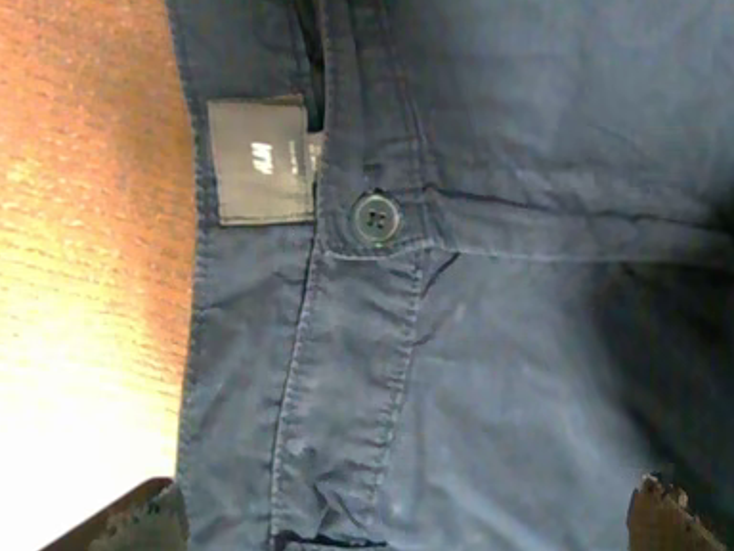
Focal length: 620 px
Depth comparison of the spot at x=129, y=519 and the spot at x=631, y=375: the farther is the spot at x=631, y=375.
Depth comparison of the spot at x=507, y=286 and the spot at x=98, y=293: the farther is the spot at x=507, y=286.
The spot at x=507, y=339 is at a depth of 9 inches.
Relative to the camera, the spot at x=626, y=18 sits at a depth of 10 inches.
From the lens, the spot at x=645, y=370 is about 10 inches away.
